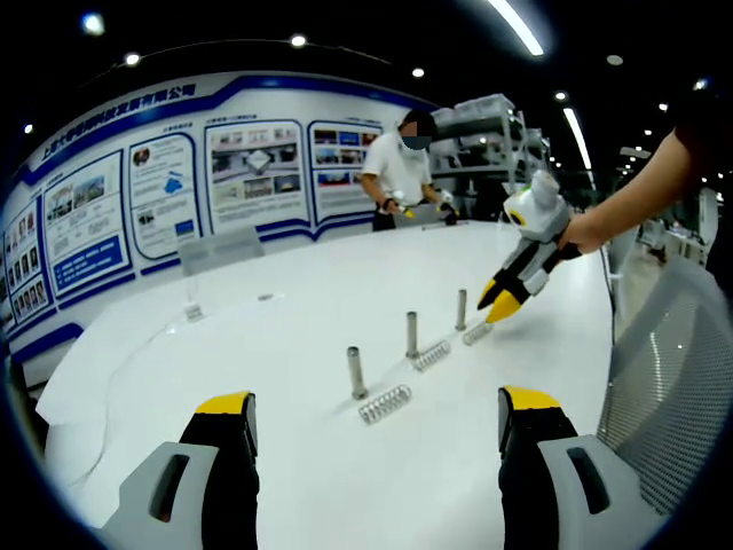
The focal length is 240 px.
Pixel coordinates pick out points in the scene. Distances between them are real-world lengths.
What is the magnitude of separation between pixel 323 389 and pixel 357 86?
3078mm

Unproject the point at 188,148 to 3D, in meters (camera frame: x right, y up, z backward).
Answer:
(-1.592, 1.137, -1.395)

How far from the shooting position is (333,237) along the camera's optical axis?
8.206 feet

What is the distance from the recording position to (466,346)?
29.0 centimetres

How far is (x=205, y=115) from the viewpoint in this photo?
54.54 inches

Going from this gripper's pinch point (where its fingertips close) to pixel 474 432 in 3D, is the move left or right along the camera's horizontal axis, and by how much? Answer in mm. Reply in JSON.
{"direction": "right", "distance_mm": 83}

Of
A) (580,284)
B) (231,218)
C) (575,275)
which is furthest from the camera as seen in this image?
(231,218)

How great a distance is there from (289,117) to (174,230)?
4.896 feet

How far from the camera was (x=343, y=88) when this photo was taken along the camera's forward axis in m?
2.089

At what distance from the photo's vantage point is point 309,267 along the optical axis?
2.447ft

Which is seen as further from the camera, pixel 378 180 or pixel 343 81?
pixel 343 81

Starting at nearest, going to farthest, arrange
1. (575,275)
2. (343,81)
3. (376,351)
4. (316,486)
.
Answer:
(316,486) → (376,351) → (575,275) → (343,81)

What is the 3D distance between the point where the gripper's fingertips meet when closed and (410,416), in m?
0.109

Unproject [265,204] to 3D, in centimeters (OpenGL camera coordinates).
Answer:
(-99.1, 69.6, -198.5)

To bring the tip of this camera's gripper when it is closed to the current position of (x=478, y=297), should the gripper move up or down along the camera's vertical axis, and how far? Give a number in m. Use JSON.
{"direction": "up", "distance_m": 0.028}

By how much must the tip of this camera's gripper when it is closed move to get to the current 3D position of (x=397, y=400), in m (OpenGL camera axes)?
(0.020, -0.057, -0.099)

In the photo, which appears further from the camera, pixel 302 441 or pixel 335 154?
pixel 335 154

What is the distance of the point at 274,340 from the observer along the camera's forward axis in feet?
1.121

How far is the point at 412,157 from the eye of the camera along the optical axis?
141.7 cm

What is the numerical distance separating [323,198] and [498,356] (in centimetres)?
235.4

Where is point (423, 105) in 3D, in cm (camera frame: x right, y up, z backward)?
(70.8, 251.1, -278.5)

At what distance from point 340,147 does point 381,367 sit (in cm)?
253.6

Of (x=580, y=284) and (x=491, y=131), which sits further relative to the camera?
(x=491, y=131)

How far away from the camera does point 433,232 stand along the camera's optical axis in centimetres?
122.8

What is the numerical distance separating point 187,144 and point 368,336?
2.278 metres

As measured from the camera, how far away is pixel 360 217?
263.0cm

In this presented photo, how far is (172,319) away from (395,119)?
313.0 centimetres
